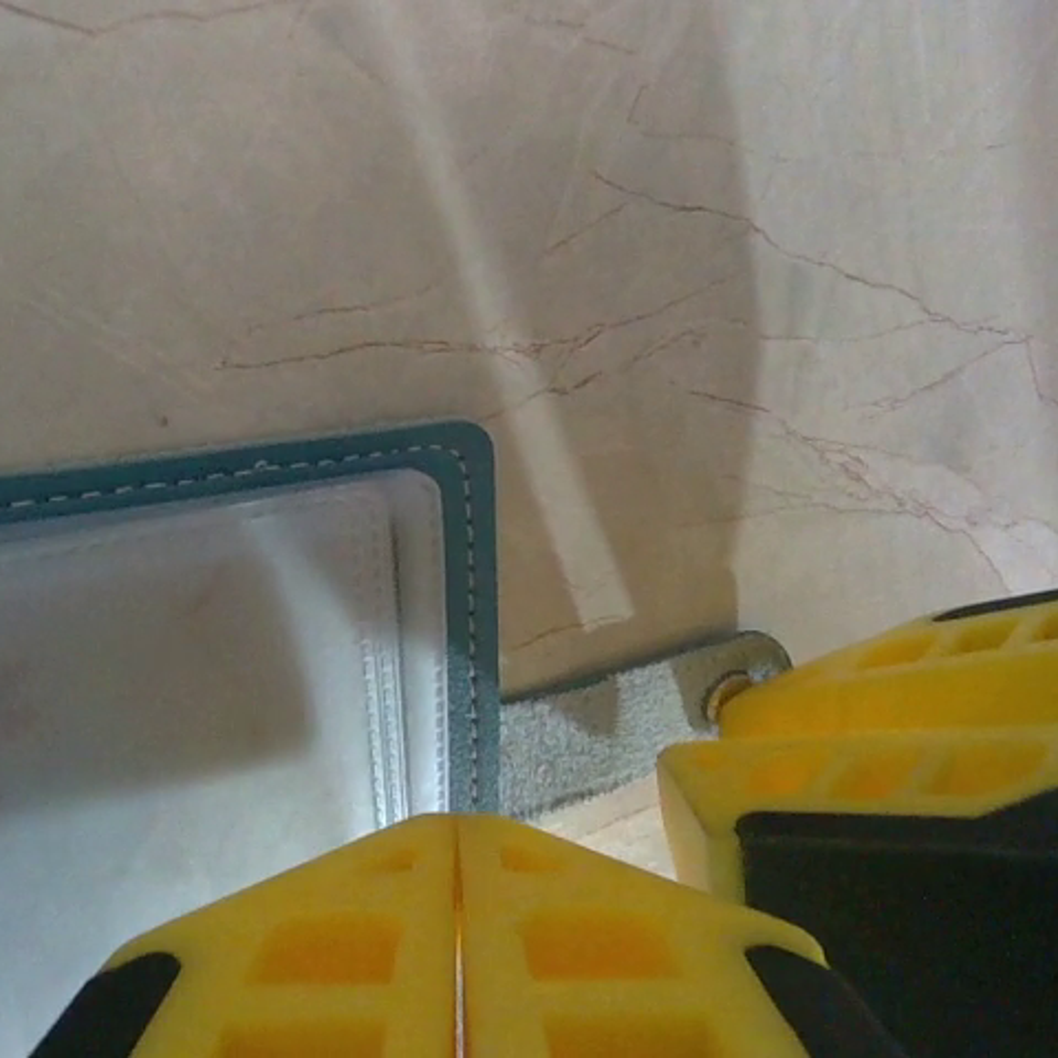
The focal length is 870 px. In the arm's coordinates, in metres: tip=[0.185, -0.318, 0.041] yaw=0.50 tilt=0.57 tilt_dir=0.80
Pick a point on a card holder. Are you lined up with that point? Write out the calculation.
Card holder: at (468, 596)
Where the gripper would land: (402, 801)
Error right in the picture ~ 0.012 m
Error up in the picture ~ 0.022 m
Picture right, in the arm's axes = (cos(yaw), sin(yaw)) = (cos(0.50), sin(0.50)) = (0.878, 0.479)
Picture up, in the arm's axes = (-sin(yaw), cos(yaw)) = (-0.479, 0.878)
Move = error right * picture right + error up * picture up = 0.012 * (0.878, 0.479) + 0.022 * (-0.479, 0.878) = (0.000, 0.025) m
Target = tip + move = (0.185, -0.318) + (0.000, 0.025) = (0.185, -0.293) m
Length of the move = sqrt(0.000**2 + 0.025**2) = 0.025 m
Lined up (within 0.02 m)? 0.025 >= 0.02, so no
